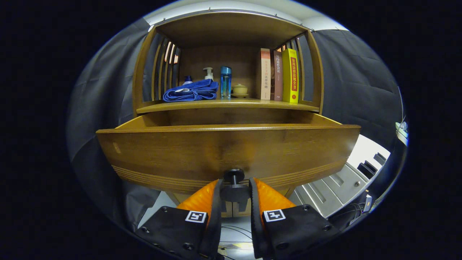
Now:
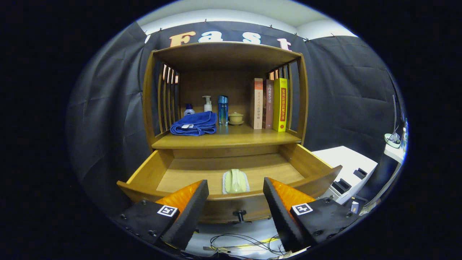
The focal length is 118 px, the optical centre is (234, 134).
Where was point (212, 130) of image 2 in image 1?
[211, 95]
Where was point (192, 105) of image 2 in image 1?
[191, 78]
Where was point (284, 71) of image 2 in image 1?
[292, 45]
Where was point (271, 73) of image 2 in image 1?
[278, 49]
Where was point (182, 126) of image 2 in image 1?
[175, 90]
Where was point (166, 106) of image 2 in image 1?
[162, 74]
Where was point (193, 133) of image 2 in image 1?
[188, 98]
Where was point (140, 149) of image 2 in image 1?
hidden
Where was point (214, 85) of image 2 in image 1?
[217, 59]
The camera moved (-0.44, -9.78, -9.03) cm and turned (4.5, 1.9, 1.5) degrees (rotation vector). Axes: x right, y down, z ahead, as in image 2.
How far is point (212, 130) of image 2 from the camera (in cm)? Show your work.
Same point in image 1: (211, 95)
Lens distortion: too large to triangulate
Estimated depth ≈ 48.6 cm
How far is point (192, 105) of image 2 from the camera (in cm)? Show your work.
Same point in image 1: (191, 78)
Lens distortion: too large to triangulate
Estimated depth ≈ 64.6 cm
